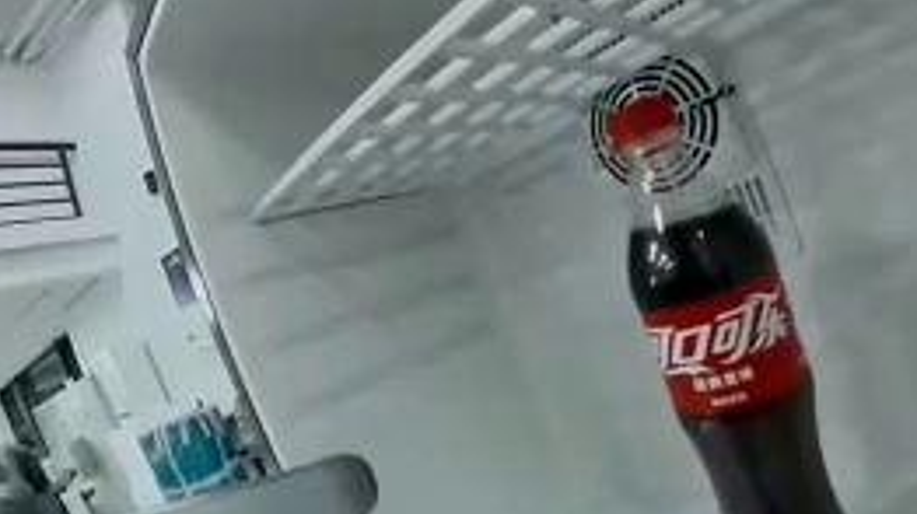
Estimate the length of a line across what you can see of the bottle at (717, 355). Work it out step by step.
True span: about 5.4 cm
Edges: (663, 374), (792, 331)
Span in pixels = sqrt((792 - 663)^2 + (374 - 331)^2) = 136 px
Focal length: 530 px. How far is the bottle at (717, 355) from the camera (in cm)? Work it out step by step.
Depth = focal length * true span / span in pixels = 530 * 5.4 / 136 = 21.0 cm
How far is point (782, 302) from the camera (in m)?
0.199
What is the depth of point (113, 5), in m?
3.458
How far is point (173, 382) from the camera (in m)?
3.805
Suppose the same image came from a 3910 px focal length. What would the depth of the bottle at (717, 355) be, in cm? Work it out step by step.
Depth = focal length * true span / span in pixels = 3910 * 5.4 / 136 = 155.2 cm
